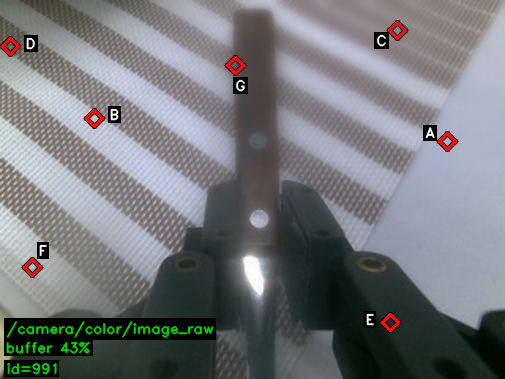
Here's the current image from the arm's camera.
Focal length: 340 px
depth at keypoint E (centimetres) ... 5.2
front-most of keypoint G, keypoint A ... keypoint G
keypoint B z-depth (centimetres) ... 12.2
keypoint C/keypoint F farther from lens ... keypoint C
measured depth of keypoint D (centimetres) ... 13.1
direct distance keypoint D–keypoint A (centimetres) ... 17.3
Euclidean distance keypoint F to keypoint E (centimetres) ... 10.2
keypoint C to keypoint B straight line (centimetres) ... 12.7
